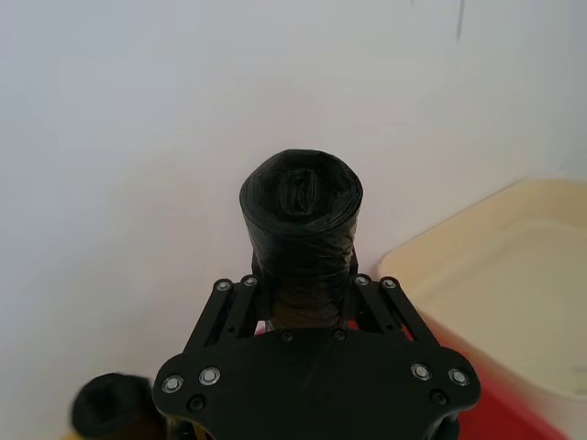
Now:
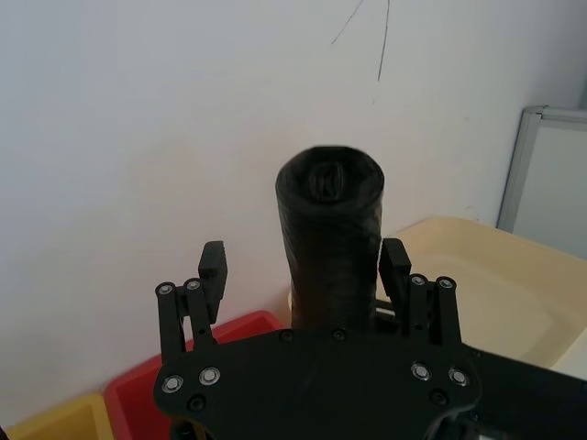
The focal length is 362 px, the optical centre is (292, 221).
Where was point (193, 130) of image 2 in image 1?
[277, 109]
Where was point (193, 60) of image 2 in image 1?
[273, 39]
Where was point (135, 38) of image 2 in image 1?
[221, 25]
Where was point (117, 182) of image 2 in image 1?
[215, 165]
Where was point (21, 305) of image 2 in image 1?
[147, 282]
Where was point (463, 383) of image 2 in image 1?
on the gripper
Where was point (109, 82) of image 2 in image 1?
[202, 70]
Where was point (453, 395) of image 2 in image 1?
on the gripper
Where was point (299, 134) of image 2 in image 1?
[374, 102]
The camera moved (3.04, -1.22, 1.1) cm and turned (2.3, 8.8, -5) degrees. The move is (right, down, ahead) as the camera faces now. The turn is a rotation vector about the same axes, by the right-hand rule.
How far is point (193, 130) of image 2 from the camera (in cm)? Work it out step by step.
Same point in image 1: (277, 109)
Lens distortion: small
Corrected for the turn = (277, 109) rotated by (-2.3, -8.8, 5) degrees = (230, 120)
Shift in x = 230 - 193 = 37 px
Pixels from centre = 230 - 292 = -62 px
Depth = (focal length · move right - pixels from centre · move ahead) / shift = (362 · 3.04 - (-62) · 1.1) / 37 = (1100.48 - (-68.2)) / 37 = 1168.68 / 37 = 31.6 cm
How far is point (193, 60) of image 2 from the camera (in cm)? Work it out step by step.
Same point in image 1: (273, 39)
Lens distortion: small
Corrected for the turn = (273, 39) rotated by (-2.3, -8.8, 5) degrees = (233, 51)
Shift in x = 233 - 193 = 40 px
Pixels from centre = 233 - 292 = -59 px
Depth = (focal length · move right - pixels from centre · move ahead) / shift = (362 · 3.04 - (-59) · 1.1) / 40 = (1100.48 - (-64.9)) / 40 = 1165.38 / 40 = 29.1 cm
